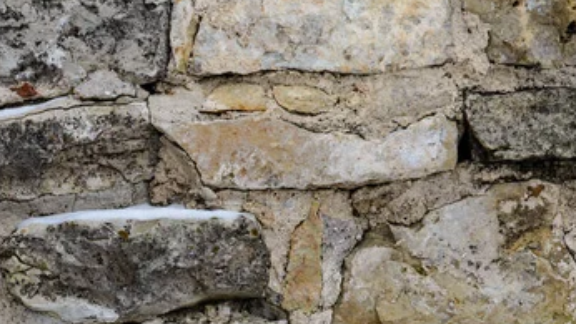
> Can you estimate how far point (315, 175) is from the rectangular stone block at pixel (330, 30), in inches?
~5.6 inches
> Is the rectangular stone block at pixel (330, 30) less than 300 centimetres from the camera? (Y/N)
Y
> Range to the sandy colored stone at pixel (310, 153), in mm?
~1446 millimetres
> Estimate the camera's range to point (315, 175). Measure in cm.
~145.0 centimetres
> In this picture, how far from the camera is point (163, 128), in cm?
~145.5 centimetres
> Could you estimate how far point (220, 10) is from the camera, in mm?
~1444 millimetres
